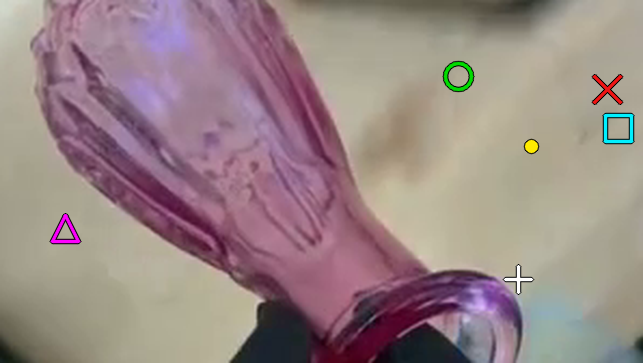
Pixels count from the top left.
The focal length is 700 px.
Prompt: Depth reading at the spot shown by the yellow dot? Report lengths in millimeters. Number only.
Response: 391

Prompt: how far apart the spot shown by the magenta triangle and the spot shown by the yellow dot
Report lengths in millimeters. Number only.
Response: 248

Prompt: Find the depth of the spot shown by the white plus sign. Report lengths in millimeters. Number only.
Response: 412

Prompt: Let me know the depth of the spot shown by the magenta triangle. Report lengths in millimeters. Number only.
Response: 320

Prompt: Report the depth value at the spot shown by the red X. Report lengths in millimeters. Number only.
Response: 396

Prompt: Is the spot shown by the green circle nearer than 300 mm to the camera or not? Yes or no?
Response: no

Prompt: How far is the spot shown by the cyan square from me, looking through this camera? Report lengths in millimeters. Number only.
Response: 406

